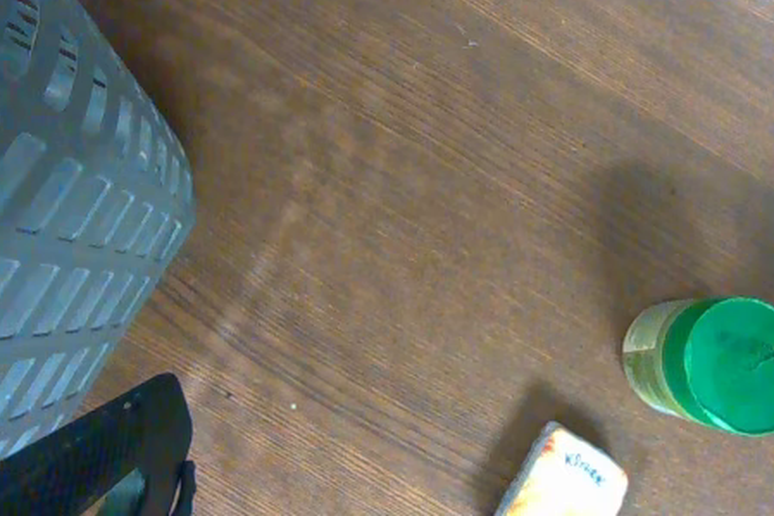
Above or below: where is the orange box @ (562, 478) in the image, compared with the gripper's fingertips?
below
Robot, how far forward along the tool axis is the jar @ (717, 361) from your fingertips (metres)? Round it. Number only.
0.14
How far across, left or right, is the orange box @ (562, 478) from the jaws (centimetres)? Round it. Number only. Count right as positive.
5
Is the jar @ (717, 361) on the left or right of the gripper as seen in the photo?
right
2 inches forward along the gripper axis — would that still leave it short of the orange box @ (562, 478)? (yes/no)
yes
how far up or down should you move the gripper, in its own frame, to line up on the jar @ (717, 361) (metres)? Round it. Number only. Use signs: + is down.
0.11
